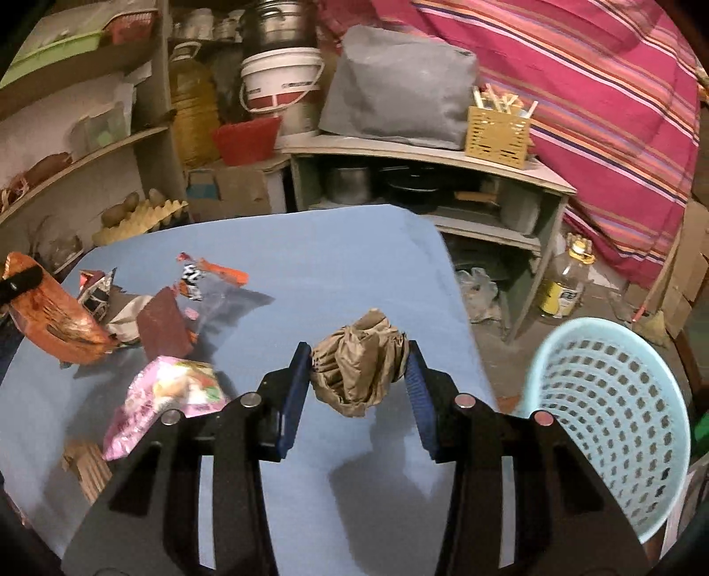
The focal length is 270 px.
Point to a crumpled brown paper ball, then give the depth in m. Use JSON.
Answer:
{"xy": [359, 367], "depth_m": 0.108}

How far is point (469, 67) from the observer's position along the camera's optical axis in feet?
1.564

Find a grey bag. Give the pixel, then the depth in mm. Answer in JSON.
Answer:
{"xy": [399, 89], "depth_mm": 572}

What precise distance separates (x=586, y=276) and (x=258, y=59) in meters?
1.393

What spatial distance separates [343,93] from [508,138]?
1.695ft

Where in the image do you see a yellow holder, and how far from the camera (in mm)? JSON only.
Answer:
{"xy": [498, 131], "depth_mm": 504}

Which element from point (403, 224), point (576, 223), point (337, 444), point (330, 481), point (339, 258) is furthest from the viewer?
point (576, 223)

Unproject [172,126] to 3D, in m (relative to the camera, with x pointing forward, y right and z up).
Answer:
(0.573, -0.534, 0.458)

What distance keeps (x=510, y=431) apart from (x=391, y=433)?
12.0 centimetres

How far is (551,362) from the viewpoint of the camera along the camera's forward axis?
222 mm

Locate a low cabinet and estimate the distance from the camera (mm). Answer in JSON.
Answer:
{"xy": [425, 186], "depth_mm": 706}

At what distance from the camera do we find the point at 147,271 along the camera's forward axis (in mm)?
328

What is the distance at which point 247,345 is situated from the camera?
0.231m

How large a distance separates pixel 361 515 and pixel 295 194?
773mm

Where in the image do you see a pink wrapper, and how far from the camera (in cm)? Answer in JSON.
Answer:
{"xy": [168, 398], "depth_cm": 14.8}

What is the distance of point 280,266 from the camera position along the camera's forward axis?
0.323 m

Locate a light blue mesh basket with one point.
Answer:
[611, 425]

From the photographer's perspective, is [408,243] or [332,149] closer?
[408,243]

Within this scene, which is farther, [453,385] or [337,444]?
[337,444]

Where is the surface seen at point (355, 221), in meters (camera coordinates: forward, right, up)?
(0.410, 0.002, 0.093)

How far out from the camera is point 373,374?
4.46 inches

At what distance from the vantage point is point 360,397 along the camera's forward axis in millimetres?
113

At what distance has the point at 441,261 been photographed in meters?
0.367
